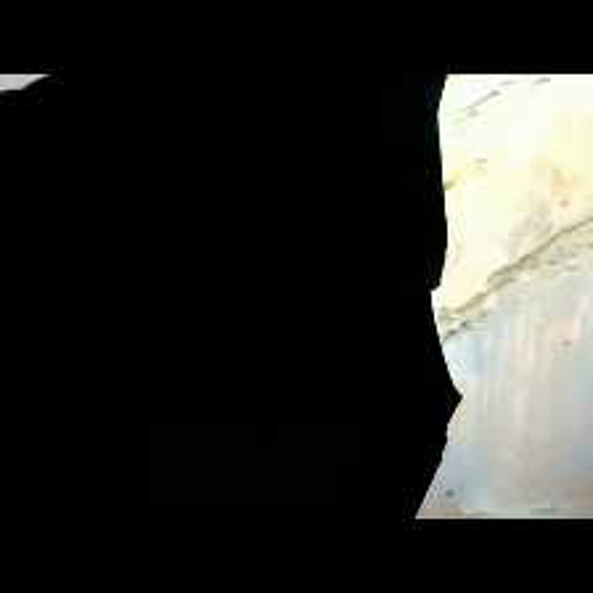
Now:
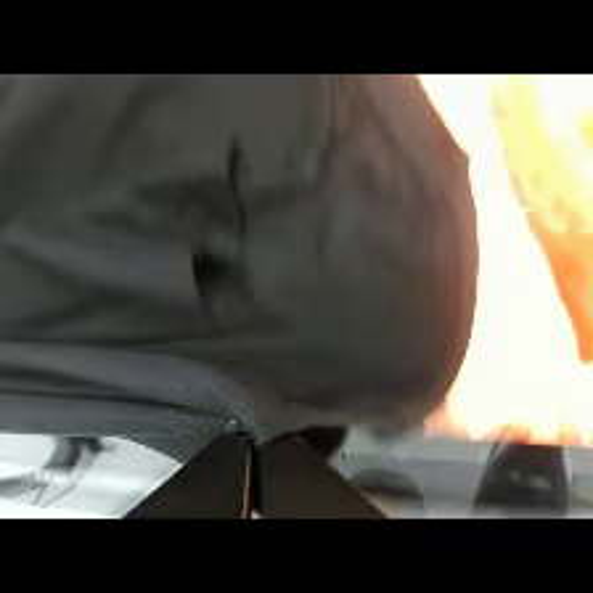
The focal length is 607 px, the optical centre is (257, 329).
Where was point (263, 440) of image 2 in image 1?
on the gripper
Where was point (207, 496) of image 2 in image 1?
on the gripper
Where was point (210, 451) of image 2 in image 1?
on the gripper
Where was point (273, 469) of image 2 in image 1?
on the gripper
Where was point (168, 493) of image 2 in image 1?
on the gripper
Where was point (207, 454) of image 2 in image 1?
on the gripper
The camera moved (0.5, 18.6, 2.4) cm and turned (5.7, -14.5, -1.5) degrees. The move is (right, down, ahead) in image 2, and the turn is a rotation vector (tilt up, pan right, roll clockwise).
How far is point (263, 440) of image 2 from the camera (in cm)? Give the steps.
Match in image 1: it moves with the camera, so can't triangulate
Depth: about 16.9 cm
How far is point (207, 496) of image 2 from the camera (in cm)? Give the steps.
Match in image 1: it moves with the camera, so can't triangulate
Depth: about 13.3 cm
